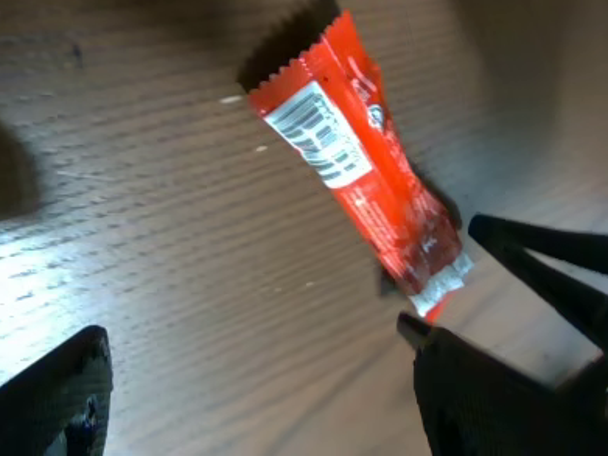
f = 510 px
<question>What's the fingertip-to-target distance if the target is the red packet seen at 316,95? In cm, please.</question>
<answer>6.3</answer>
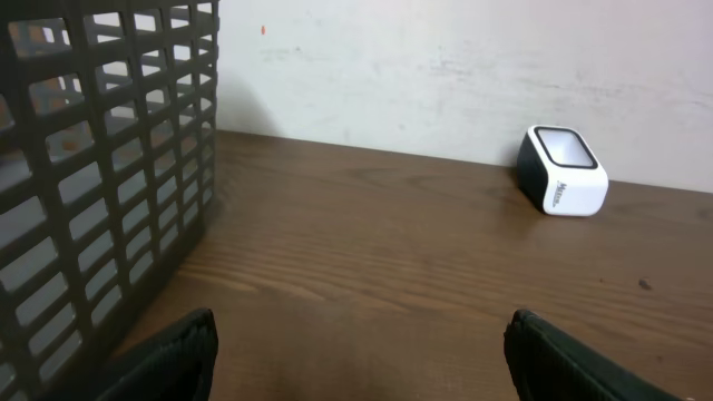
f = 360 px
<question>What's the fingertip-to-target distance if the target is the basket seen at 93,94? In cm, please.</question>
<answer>17.4</answer>
